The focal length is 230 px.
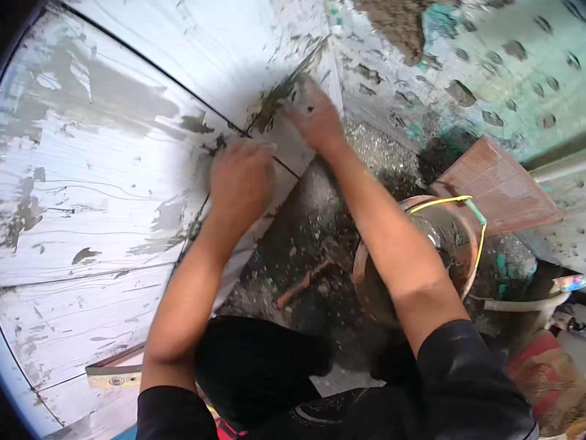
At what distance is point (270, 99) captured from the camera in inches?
13.00

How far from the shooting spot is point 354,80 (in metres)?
0.43

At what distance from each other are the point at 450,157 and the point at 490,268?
1.316 feet

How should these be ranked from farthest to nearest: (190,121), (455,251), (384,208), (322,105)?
(455,251)
(322,105)
(384,208)
(190,121)

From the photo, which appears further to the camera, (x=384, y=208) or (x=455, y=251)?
(x=455, y=251)

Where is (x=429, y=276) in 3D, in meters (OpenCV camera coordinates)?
(0.168, 0.071, 0.237)

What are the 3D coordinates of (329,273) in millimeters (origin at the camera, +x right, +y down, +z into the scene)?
(104, 154, 634)

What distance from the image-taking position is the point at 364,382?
23.22 inches

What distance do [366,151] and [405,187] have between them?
0.518 feet

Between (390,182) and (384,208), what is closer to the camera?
(384,208)

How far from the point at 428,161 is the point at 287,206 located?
1.485 ft

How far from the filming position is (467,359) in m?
0.14

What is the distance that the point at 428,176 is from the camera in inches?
22.54

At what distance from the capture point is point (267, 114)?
1.137ft

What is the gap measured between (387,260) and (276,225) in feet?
1.51

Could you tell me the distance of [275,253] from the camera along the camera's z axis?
2.277 ft

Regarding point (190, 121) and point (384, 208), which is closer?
point (190, 121)

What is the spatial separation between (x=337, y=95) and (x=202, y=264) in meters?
0.51

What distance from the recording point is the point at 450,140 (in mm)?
389

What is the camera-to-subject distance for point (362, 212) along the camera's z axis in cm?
29.8

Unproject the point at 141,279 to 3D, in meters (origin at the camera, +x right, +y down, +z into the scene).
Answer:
(-0.247, 0.094, 0.296)

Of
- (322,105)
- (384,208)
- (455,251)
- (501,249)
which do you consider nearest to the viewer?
(384,208)

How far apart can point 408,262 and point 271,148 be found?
0.23 metres
